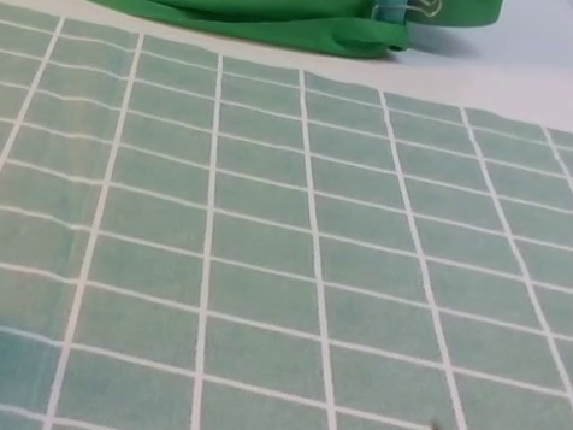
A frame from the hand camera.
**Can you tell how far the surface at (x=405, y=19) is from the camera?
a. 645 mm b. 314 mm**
a.

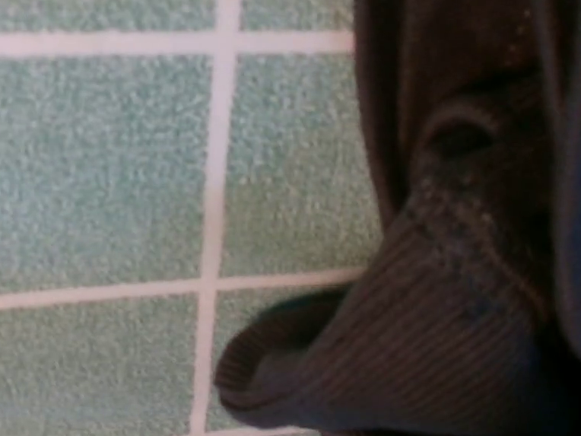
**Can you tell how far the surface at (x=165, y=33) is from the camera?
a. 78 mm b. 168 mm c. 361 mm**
a.

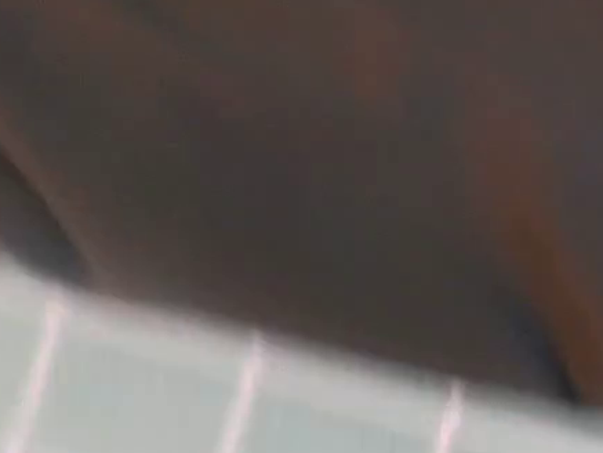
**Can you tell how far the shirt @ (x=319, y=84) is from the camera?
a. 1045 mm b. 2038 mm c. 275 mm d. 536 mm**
c.

